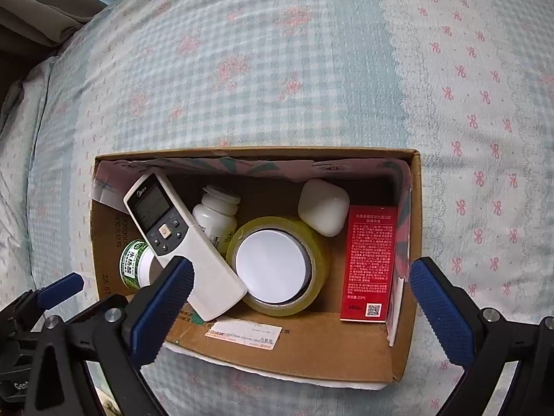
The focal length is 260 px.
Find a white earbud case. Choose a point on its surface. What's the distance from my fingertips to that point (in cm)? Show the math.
Where the fingertips would meet: pixel (301, 256), depth: about 12.9 cm
White earbud case: pixel (323, 208), depth: about 21.2 cm
Forward = object depth - fingertip depth = 21.2 - 12.9 = 8.3 cm
Right of the fingertips: about 1.9 cm
Down from the fingertips: about -1.8 cm
Straight-line distance = sqrt(forward^2 + right^2 + down^2) = sqrt(8.3^2 + 1.9^2 + (-1.8)^2) = 8.7 cm
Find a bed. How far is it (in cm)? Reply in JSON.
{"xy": [509, 109], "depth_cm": 20.8}
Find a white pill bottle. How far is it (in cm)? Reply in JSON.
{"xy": [215, 212], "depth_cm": 24.2}
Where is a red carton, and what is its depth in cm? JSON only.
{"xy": [368, 264], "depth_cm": 20.1}
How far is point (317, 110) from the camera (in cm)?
26.2
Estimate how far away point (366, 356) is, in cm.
16.4
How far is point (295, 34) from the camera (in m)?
0.277
